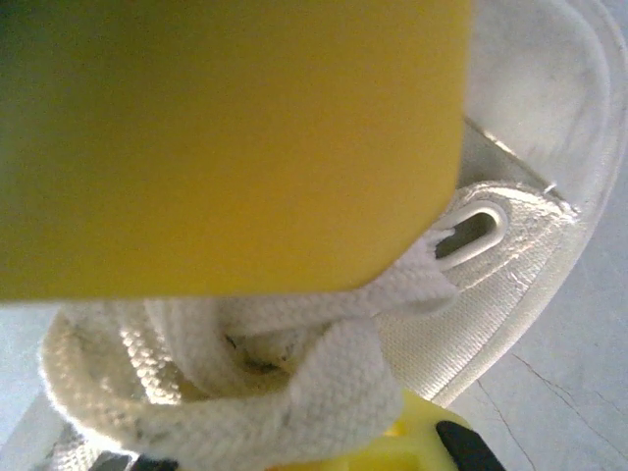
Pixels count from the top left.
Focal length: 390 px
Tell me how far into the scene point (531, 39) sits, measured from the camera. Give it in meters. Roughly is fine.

0.09 meters from the camera.

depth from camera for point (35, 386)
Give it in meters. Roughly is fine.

About 0.17 meters.

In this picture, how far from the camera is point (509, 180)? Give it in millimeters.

The depth is 94 millimeters.

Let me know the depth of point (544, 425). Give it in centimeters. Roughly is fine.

13 centimeters.

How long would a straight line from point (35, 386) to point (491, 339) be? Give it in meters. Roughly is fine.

I'd say 0.19 meters.

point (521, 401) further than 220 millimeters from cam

no

